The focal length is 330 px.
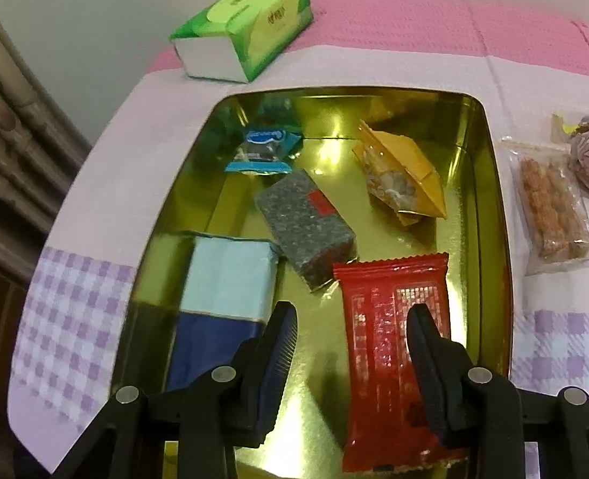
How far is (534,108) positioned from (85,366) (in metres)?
0.417

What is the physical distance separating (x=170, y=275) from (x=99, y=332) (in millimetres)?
94

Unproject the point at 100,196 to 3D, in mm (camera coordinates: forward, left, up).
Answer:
(283, 191, 39)

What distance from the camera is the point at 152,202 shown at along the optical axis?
0.845 ft

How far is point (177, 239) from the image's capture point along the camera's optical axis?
19.4 centimetres

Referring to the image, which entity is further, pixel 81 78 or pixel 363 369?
pixel 81 78

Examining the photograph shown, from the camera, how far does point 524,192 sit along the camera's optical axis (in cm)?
17.3

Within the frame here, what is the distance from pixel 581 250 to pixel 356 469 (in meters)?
0.176

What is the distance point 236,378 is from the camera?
8.0 centimetres

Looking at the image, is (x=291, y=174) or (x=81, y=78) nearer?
(x=291, y=174)

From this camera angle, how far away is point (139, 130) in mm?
316

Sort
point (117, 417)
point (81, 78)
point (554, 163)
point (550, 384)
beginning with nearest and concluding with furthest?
point (117, 417) < point (550, 384) < point (554, 163) < point (81, 78)

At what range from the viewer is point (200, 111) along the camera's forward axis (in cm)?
29.9

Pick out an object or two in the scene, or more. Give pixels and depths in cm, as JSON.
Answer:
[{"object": "gold tin", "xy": [497, 206], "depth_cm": 13.6}]

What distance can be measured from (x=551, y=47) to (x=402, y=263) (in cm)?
32.8

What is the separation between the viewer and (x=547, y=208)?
0.157m

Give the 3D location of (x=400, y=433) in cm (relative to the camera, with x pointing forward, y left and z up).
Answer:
(13.2, -4.6, -9.3)

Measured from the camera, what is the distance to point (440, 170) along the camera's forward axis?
20.4cm
